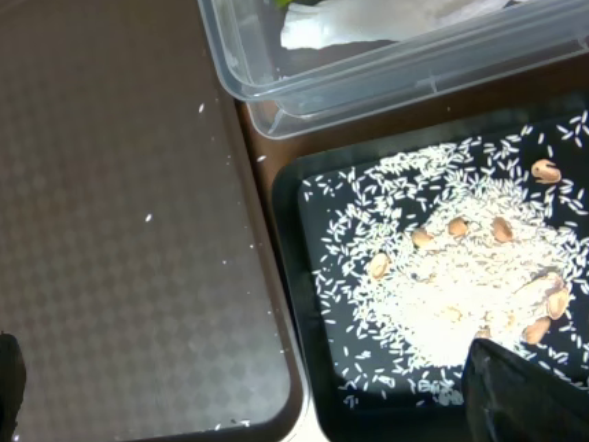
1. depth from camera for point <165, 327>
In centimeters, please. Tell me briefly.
Somewhere near 33.6 cm.
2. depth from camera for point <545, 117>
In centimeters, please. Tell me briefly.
Somewhere near 28.4 cm.
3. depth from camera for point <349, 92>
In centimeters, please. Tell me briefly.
Somewhere near 29.4 cm.
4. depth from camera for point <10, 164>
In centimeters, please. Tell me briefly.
Somewhere near 35.6 cm.
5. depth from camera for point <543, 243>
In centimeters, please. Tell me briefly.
Somewhere near 28.8 cm.
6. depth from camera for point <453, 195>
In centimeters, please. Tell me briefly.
Somewhere near 29.6 cm.
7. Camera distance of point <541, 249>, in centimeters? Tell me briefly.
28.8 cm, roughly.
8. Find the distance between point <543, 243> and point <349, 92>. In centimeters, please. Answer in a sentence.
That's roughly 14.9 cm.
